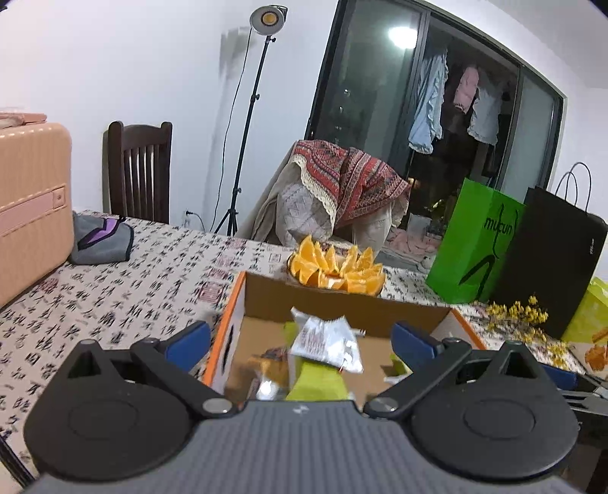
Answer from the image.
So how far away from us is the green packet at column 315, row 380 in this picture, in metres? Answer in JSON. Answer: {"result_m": 0.192}
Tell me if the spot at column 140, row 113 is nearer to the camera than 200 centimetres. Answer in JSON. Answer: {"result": true}
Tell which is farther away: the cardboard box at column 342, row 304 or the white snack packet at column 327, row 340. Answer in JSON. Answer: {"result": "cardboard box"}
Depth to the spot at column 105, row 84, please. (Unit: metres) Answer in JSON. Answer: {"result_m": 0.506}
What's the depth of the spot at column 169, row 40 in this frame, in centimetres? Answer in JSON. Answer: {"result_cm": 72.2}
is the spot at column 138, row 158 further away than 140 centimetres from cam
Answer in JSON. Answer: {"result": false}
